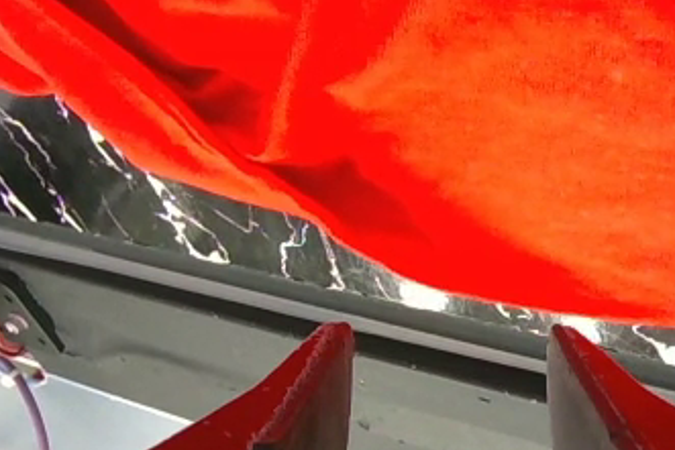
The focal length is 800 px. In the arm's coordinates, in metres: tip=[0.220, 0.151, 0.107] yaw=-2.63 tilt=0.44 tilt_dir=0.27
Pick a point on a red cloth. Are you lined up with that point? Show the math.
Red cloth: at (663, 33)
Where the gripper would land: (602, 79)
Gap right in the image ≈ 0.014 m
Gap up in the image ≈ 0.017 m
Image right, in the arm's axes = (cos(yaw), sin(yaw)) = (cos(-2.63), sin(-2.63)) = (-0.872, -0.490)
Image up, in the arm's axes = (-sin(yaw), cos(yaw)) = (0.490, -0.872)
Move = gap right · image right + gap up · image up = 0.014 · (-0.872, -0.490) + 0.017 · (0.490, -0.872) = (-0.004, -0.022) m
Target = tip + move = (0.220, 0.151) + (-0.004, -0.022) = (0.216, 0.129) m
Length of the move = √((-0.004)² + (-0.022)²) = 0.022 m
Lined up (within 0.02 m)? 0.022 ≥ 0.02, so no
